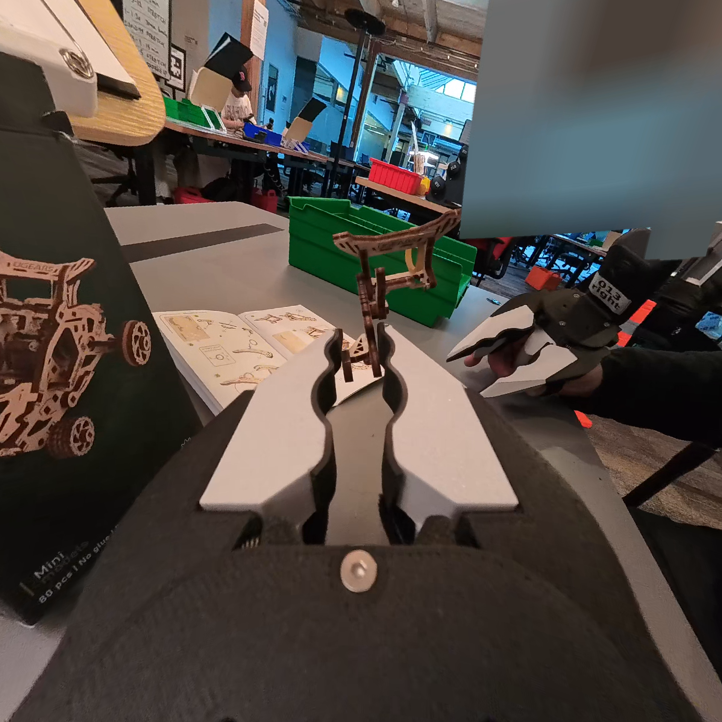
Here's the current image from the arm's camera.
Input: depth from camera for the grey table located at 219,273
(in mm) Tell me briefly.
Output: Along the camera's viewing axis, the grey table located at 219,273 is 412 millimeters out.
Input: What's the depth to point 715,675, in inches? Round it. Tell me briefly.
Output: The range from the camera to point 715,675 is 7 inches.
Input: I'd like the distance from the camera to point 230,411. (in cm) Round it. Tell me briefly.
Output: Relative to the camera, point 230,411 sits at a depth of 9 centimeters.
